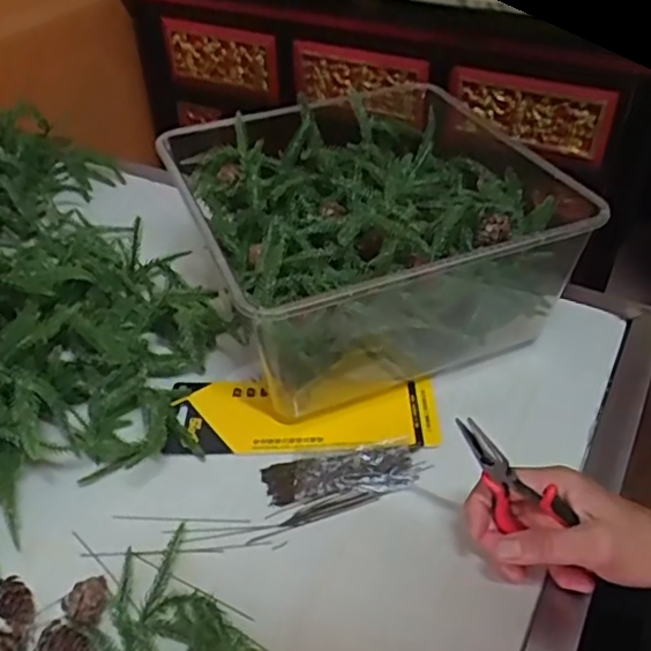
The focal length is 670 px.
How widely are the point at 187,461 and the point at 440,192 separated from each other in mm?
333

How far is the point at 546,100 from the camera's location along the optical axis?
0.933 meters

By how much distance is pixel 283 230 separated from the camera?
1.823ft

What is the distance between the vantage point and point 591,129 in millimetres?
941

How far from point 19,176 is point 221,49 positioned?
56.3 centimetres

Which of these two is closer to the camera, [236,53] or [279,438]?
[279,438]

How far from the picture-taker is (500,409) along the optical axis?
57.6cm

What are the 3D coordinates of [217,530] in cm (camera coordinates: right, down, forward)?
(-7.7, 14.7, 48.1)

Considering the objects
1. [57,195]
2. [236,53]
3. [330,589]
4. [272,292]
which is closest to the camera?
[330,589]

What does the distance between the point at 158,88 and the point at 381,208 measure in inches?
36.10

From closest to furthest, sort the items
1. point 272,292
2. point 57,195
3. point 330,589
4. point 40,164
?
1. point 330,589
2. point 272,292
3. point 57,195
4. point 40,164

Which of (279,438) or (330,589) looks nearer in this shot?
(330,589)

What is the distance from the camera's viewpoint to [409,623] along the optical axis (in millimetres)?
427

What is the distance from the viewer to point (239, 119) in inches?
25.57

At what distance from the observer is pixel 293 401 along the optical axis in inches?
20.96

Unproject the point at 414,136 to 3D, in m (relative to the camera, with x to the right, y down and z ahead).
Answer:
(0.093, -0.195, 0.693)

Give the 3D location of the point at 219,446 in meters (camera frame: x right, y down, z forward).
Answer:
(-0.084, 0.096, 0.532)

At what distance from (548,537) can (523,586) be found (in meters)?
0.058

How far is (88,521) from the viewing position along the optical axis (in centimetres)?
48.8

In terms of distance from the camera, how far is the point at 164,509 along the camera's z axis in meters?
0.492

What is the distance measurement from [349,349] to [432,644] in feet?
0.728

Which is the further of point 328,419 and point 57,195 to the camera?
point 57,195
